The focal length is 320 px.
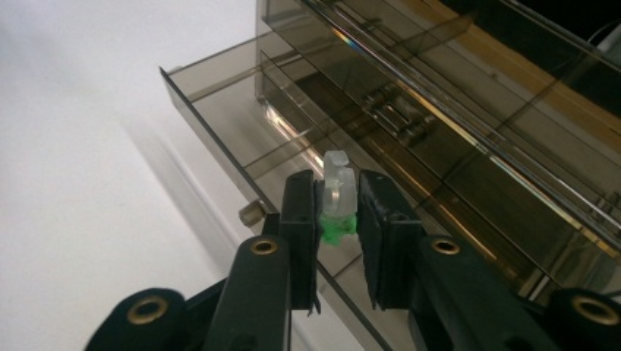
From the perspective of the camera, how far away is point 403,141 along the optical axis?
0.147m

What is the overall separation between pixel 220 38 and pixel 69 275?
0.231m

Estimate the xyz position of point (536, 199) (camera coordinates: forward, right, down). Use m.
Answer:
(0.120, 0.086, 0.009)

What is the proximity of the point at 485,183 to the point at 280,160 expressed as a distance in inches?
5.47

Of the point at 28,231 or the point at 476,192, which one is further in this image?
the point at 28,231

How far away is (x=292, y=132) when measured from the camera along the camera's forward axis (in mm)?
242

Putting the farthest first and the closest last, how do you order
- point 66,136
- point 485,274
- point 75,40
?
point 75,40 > point 66,136 > point 485,274

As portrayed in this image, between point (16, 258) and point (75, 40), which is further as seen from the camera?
point (75, 40)

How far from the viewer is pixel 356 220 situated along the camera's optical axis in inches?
3.64

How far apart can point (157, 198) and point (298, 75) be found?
119 millimetres

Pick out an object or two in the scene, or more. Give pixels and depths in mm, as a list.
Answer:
- drawer knob (251,214): 154 mm

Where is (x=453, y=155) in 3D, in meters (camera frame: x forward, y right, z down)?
(0.140, 0.063, -0.009)

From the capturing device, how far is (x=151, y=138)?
22.7 centimetres

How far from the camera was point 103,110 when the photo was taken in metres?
0.234

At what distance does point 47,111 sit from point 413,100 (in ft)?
0.816

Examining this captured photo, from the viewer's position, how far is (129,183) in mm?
205

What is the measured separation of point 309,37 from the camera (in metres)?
0.178

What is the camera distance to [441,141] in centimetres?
14.1
